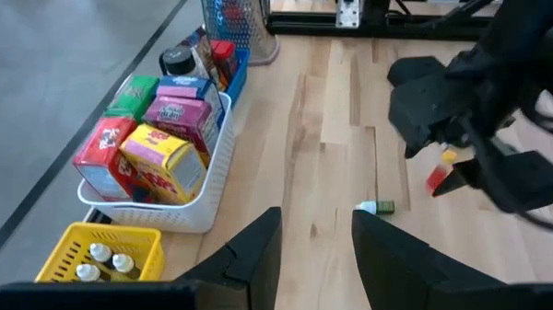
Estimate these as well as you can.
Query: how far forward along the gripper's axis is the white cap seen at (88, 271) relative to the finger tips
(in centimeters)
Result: about 16.8 centimeters
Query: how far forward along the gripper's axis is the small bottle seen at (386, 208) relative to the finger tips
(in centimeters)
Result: about 24.6 centimeters
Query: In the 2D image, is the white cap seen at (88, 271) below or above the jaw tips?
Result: below
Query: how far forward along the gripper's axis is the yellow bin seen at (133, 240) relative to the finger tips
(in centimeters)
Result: about 19.8 centimeters
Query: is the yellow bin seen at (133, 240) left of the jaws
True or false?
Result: true
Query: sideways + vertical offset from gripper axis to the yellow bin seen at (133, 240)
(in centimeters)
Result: 19.3 centimeters to the left, then 14.1 centimeters down
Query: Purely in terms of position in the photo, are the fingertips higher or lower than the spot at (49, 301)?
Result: higher
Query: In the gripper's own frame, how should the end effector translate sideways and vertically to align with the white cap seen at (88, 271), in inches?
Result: 9.1 inches to the left, then 6.4 inches down
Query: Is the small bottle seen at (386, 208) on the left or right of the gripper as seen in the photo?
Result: right
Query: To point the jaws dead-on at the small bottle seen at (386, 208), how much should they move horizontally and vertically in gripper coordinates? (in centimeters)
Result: 11.3 centimeters to the right, then 12.3 centimeters down
